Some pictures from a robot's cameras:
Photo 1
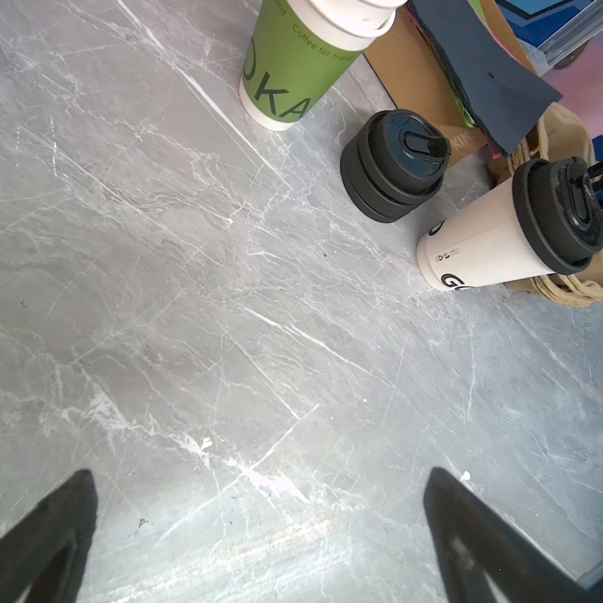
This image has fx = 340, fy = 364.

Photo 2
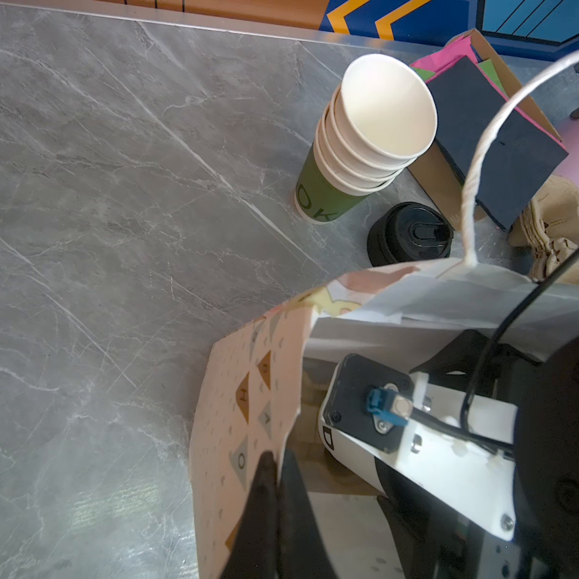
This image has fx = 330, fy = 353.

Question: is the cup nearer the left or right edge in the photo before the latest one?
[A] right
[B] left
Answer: A

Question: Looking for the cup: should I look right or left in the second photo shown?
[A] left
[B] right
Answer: B

